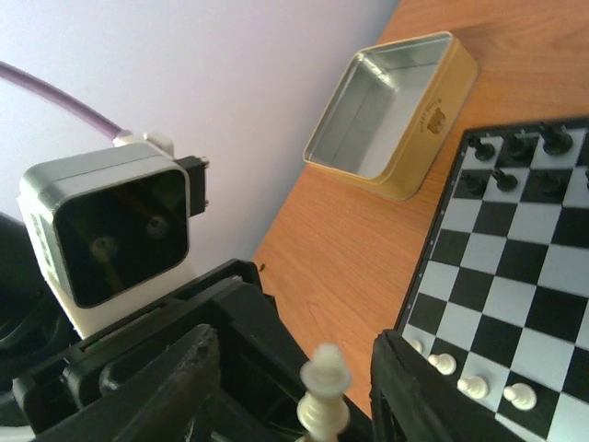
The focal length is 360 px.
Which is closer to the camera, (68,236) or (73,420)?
(73,420)

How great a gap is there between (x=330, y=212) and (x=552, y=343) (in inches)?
12.60

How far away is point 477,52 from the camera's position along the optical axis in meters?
0.414

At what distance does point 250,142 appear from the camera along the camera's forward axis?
2.051 ft

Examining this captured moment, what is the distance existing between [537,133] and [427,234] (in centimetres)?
12.8

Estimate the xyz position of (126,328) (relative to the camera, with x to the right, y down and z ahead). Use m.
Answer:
(-0.062, 0.040, 0.131)

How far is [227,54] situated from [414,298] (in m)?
0.457

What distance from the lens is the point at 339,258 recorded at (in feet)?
1.536

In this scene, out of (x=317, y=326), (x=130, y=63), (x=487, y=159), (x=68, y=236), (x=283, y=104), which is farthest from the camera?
(x=283, y=104)

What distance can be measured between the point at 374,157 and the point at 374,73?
13.2 centimetres

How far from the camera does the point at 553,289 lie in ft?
0.825

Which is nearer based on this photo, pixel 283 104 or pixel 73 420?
pixel 73 420

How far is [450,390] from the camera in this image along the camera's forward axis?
61mm

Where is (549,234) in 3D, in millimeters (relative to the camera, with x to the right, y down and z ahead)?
(191, 11, 266)

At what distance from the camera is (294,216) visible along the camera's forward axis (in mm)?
595

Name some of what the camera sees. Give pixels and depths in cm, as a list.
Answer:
- smooth tray (414, 157): 39.1 cm

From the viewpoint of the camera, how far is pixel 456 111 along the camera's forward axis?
15.75 inches

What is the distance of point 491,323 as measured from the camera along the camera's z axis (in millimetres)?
275
